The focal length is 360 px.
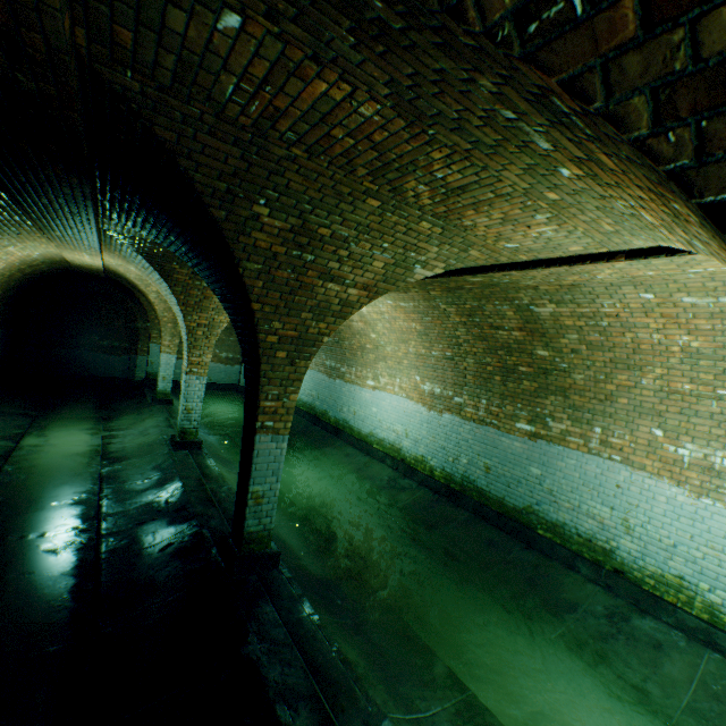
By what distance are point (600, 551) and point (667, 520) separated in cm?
113

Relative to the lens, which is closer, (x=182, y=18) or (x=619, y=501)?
(x=182, y=18)

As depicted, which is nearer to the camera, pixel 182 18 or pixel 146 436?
pixel 182 18

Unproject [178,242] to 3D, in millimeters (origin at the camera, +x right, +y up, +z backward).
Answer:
(-2236, 1465, -4402)

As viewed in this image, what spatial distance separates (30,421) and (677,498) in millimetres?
14690

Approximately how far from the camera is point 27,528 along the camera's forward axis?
5.69m

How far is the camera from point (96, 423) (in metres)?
11.3

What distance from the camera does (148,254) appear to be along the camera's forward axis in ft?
22.2

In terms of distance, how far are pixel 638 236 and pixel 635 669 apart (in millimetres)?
5146

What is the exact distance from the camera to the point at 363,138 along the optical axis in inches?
88.8

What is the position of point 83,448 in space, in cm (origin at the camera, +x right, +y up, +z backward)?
(-705, -216, -915)

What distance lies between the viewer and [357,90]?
1831mm

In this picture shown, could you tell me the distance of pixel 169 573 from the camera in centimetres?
480

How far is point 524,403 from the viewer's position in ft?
22.6

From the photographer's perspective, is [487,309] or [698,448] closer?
[698,448]

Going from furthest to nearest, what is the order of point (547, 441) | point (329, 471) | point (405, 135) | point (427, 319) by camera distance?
point (329, 471) > point (427, 319) > point (547, 441) > point (405, 135)

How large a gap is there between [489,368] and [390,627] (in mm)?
4866

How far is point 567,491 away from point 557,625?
2019mm

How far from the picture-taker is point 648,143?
856 mm

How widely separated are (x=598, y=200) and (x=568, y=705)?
5157mm

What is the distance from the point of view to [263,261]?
142 inches

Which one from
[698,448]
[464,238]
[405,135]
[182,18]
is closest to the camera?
[182,18]

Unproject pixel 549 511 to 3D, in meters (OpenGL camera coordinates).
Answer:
(3.30, -2.62, -6.42)
